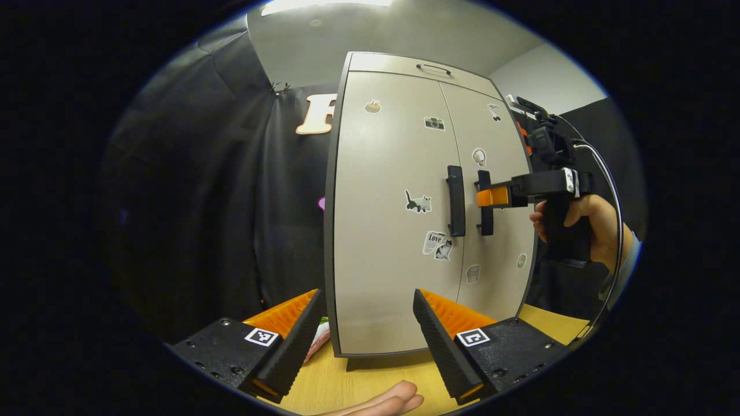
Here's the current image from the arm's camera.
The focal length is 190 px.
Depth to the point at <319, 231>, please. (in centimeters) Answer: around 74.7 cm
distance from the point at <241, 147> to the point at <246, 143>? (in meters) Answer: around 0.039 m
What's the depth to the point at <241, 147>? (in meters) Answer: around 0.564 m
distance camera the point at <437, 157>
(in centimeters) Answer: around 33.6 cm
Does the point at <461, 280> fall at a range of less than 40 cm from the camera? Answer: yes
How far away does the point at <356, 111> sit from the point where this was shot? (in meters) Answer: around 0.333 m
